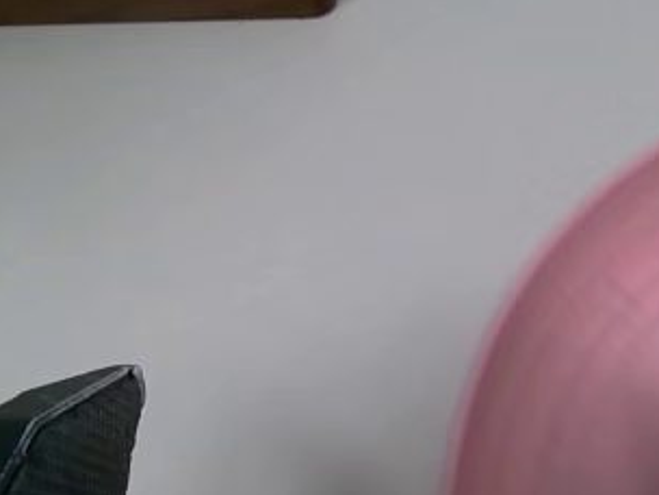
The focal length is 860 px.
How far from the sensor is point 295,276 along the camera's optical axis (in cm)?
20.8

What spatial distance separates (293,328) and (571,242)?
0.074 m

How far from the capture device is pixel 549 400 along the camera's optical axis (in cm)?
13.9

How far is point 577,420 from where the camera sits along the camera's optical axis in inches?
5.45

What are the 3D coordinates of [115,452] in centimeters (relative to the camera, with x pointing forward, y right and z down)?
(9.3, -2.3, 2.3)

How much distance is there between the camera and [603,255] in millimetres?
149

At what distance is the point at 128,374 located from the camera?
0.099 m

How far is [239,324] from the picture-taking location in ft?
0.651

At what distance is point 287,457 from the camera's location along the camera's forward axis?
17.1 centimetres

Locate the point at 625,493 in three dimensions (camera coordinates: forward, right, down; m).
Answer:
(0.132, 0.048, 0.040)

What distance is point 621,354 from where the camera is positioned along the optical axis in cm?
14.6

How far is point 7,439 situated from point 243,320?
127mm

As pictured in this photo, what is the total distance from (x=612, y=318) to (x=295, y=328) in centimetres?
7.6

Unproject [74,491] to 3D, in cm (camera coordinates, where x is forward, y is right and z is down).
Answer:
(8.0, -2.4, 2.3)

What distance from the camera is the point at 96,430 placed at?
87 mm
